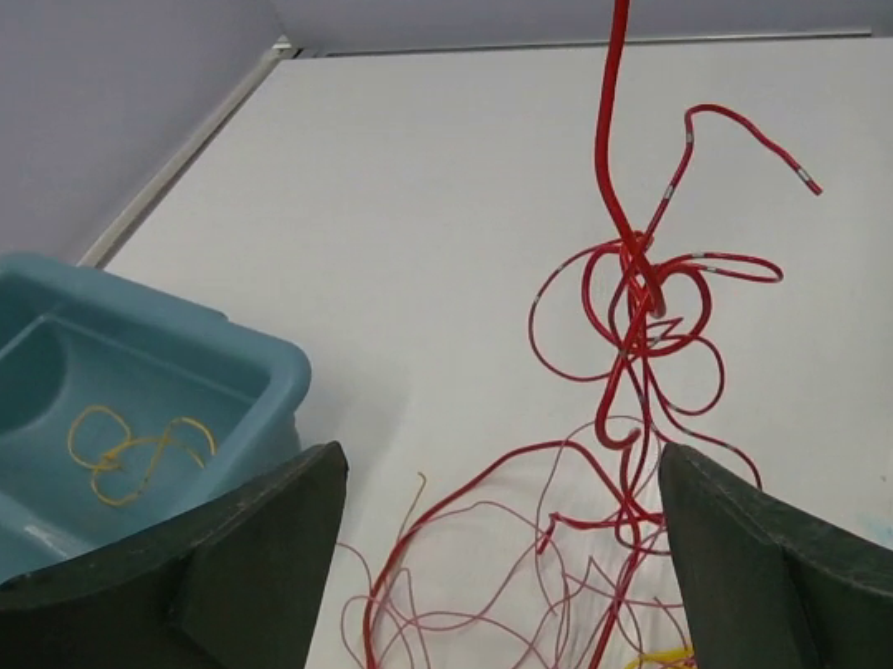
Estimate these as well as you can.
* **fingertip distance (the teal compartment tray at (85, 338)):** 43 centimeters
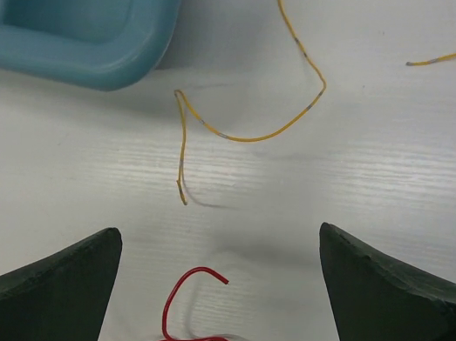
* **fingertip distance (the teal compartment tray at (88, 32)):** 18 centimeters
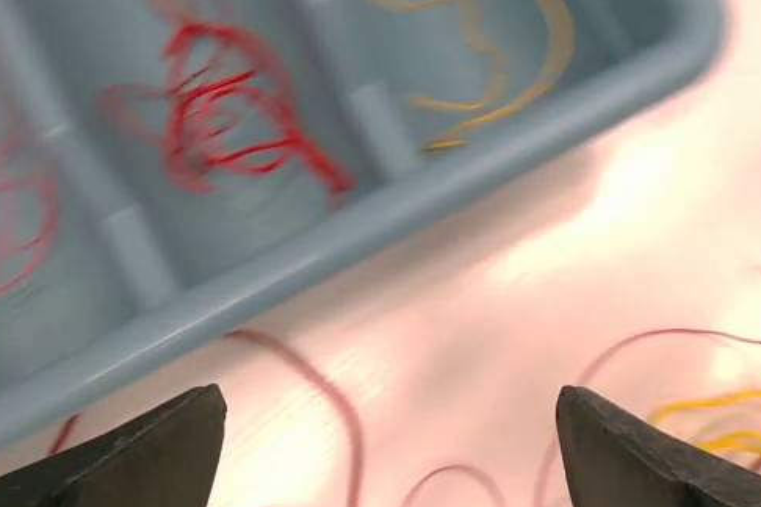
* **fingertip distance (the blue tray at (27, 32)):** 24 centimeters
